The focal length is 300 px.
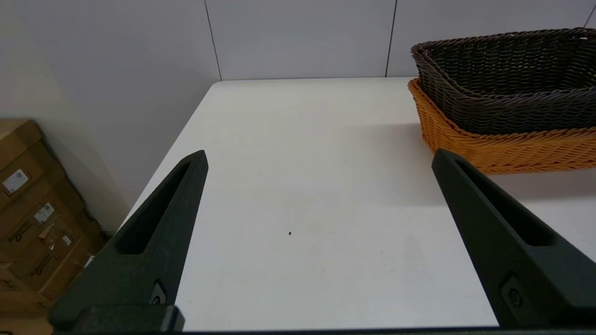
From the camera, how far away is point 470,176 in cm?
10.1

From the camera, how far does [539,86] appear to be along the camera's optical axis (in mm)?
522

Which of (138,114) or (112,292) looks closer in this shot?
(112,292)

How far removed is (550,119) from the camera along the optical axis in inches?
14.74

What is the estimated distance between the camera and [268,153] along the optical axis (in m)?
0.49

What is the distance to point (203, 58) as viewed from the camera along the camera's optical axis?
0.67 meters

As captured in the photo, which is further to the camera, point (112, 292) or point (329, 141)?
point (329, 141)

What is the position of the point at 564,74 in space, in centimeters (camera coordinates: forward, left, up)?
(51.2, -45.1, 16.7)

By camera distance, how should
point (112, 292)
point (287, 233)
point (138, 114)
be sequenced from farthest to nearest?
point (138, 114)
point (287, 233)
point (112, 292)

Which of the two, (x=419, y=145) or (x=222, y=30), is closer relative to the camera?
(x=419, y=145)

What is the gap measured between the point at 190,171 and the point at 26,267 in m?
0.94

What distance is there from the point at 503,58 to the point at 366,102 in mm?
241

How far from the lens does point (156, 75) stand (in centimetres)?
68.2

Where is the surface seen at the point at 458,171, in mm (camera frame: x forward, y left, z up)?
(100, -52, 0)

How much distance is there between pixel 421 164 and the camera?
462 millimetres

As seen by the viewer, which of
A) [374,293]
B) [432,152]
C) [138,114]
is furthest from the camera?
[138,114]

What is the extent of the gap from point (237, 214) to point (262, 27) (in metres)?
0.43

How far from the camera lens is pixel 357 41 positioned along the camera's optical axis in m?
0.65

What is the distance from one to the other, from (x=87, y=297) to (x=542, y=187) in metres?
0.52

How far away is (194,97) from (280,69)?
21.9cm

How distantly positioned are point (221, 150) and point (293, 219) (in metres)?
0.19

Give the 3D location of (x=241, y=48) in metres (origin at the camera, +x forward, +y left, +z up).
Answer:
(0.658, 0.133, 0.272)

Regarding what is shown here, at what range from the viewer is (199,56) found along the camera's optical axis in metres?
0.66
